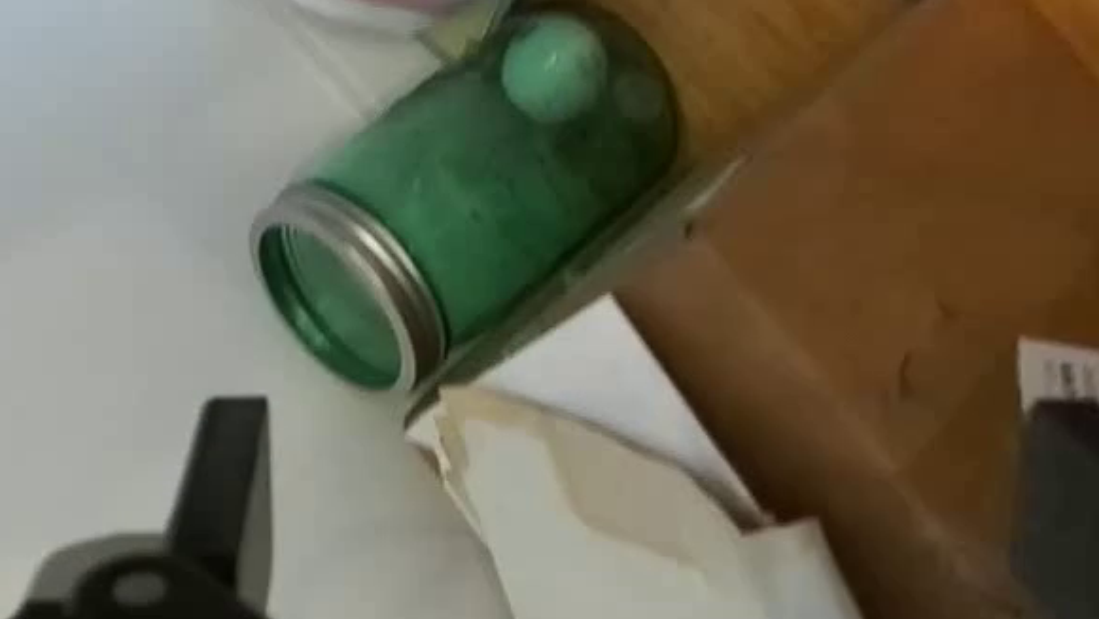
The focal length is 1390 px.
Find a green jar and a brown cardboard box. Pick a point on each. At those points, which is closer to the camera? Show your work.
Green jar: at (454, 205), depth ≈ 52.8 cm
Brown cardboard box: at (958, 214), depth ≈ 38.1 cm
Compare the depths: 38.1 < 52.8
Closer to the camera: brown cardboard box
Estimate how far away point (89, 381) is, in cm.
55.9
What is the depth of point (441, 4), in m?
0.59
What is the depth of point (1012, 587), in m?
0.34
